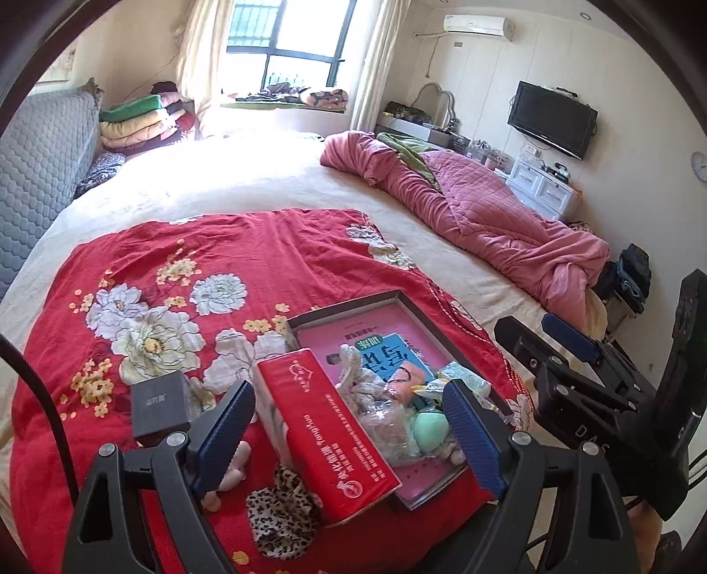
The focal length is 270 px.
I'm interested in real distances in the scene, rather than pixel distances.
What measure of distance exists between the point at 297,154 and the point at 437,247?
3.145ft

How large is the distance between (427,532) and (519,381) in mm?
316

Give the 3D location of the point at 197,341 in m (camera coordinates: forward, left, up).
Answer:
(0.358, 0.228, -0.049)

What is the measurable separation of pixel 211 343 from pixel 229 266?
0.660 feet

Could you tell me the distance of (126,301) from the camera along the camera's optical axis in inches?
14.94

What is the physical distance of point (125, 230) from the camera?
19.08 inches

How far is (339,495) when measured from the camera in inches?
7.40

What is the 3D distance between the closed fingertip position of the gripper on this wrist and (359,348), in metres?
0.287

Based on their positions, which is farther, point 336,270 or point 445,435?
point 336,270

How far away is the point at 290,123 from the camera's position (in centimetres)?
236.8

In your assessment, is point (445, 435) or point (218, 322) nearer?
point (445, 435)

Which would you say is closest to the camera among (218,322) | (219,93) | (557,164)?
(218,322)

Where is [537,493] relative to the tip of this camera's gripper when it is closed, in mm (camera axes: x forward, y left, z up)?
(-86, -48, -13)

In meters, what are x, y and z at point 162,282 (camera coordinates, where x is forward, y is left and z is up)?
(0.429, 0.362, 0.050)

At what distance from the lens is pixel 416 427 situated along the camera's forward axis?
0.293m

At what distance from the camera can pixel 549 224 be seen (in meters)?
0.908

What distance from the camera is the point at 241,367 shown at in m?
0.345

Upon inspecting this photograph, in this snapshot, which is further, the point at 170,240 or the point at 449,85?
the point at 449,85

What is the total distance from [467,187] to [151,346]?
3.435 feet

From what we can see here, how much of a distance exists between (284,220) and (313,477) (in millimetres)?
603

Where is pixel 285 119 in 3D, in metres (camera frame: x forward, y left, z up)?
(2.307, 0.691, 2.010)

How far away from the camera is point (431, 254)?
0.708m

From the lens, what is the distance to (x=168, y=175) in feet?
2.716

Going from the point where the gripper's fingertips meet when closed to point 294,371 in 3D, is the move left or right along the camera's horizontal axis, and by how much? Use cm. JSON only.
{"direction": "left", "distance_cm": 5.8}

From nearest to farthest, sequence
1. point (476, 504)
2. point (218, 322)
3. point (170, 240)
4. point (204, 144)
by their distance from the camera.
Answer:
point (476, 504)
point (218, 322)
point (170, 240)
point (204, 144)

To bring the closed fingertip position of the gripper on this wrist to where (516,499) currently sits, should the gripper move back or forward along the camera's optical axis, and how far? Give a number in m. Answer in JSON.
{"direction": "back", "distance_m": 0.085}

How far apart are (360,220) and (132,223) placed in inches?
26.23
